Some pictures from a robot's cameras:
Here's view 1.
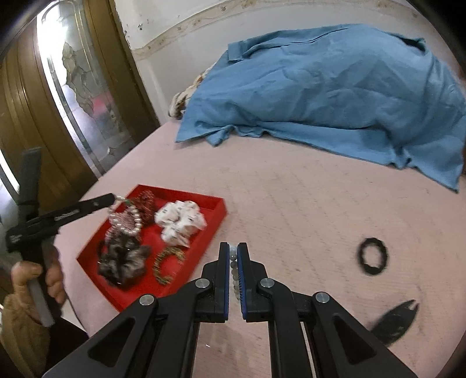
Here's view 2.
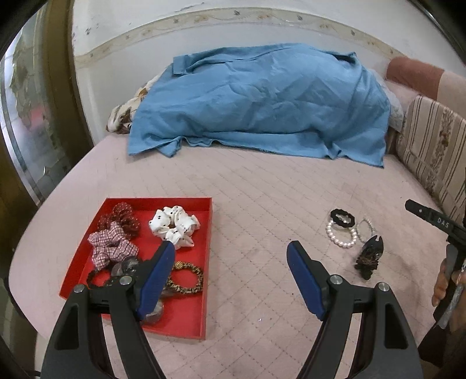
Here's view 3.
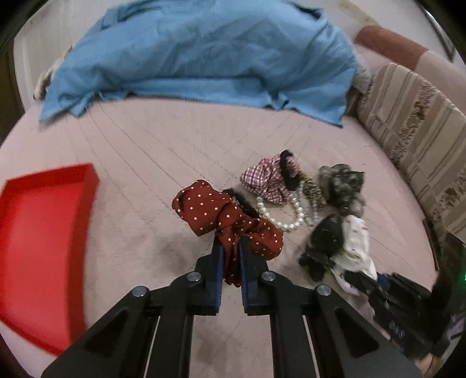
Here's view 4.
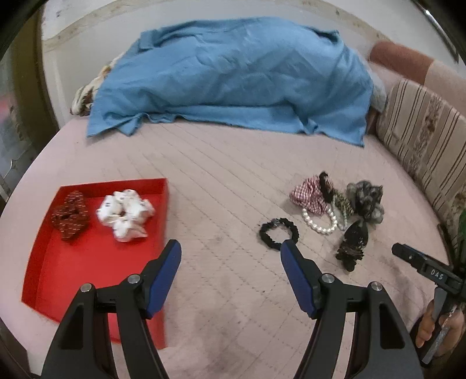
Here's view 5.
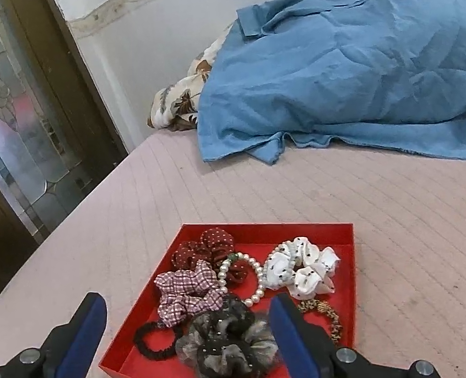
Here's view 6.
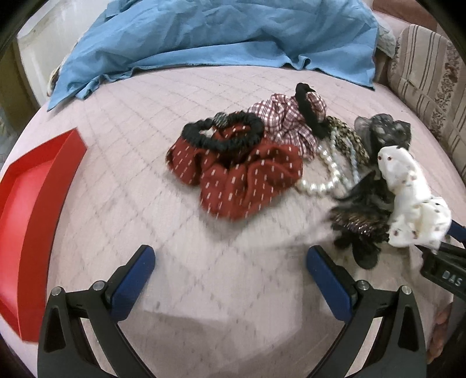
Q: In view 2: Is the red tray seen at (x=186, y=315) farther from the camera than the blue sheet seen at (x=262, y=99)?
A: No
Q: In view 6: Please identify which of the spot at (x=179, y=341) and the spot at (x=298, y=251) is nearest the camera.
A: The spot at (x=179, y=341)
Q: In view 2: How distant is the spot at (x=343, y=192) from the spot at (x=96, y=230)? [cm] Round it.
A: ~56cm
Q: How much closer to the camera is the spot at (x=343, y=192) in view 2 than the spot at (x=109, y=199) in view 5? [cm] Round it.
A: 27cm
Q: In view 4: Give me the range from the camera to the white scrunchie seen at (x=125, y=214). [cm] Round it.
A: ~21cm
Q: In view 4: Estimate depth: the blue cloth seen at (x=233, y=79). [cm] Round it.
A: ~43cm
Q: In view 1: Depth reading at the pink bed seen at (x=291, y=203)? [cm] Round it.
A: ~30cm
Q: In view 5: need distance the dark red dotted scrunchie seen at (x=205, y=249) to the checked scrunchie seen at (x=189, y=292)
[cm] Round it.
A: ~7cm
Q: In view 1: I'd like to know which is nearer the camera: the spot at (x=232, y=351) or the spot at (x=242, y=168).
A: The spot at (x=232, y=351)
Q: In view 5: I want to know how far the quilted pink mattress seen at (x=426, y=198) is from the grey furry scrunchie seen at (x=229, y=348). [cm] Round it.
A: ~37cm
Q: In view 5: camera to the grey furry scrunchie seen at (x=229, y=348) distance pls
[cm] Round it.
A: ~22cm
